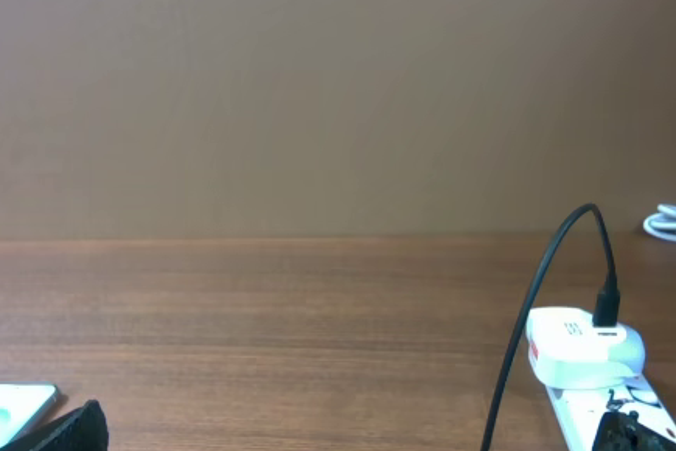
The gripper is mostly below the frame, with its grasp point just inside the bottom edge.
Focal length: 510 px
Prompt: Estimate how far the phone sits to the left or right of the gripper tips. Use inches. Use signs: + is right.
Response: -10.1

Prompt: How far to go forward till I'm level with the phone (inches)?
Response: 8.4

